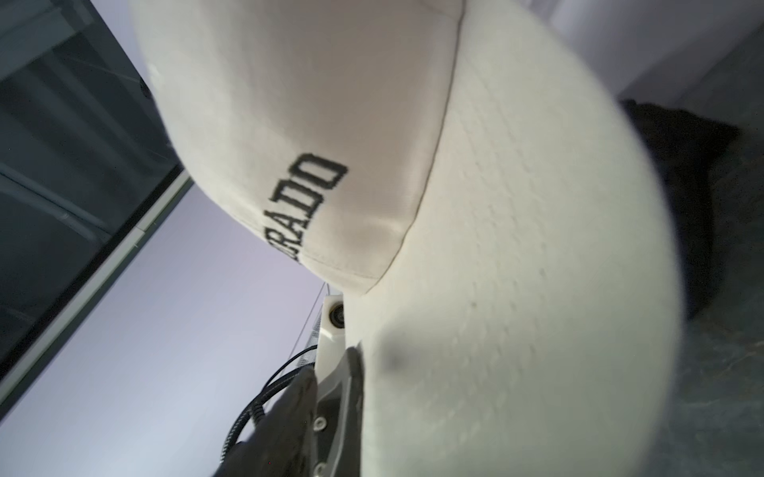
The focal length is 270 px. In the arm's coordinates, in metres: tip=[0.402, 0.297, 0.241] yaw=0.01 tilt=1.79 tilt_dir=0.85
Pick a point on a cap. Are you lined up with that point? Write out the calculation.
Cap: pixel (404, 136)
Spot straight below the gripper: (385, 384)
Gap right in the picture ≈ 0.062 m
Gap up in the picture ≈ -0.046 m, ignoring height (the point only appears above the landing spot because of the viewpoint)
Picture right, in the arm's axes = (cos(yaw), sin(yaw)) = (cos(0.01), sin(0.01)) = (1.000, 0.010)
Picture up, in the arm's axes = (-sin(yaw), cos(yaw)) = (-0.010, 1.000)
Move = gap right × picture right + gap up × picture up = 0.062 × (1.000, 0.010) + (-0.046) × (-0.010, 1.000) = (0.062, -0.045) m
New position = tip + move = (0.402, 0.297) + (0.062, -0.045) = (0.464, 0.252) m
Length of the move = √(0.062² + (-0.045)²) = 0.077 m
Lined up (within 0.02 m)? 0.077 ≥ 0.02, so no
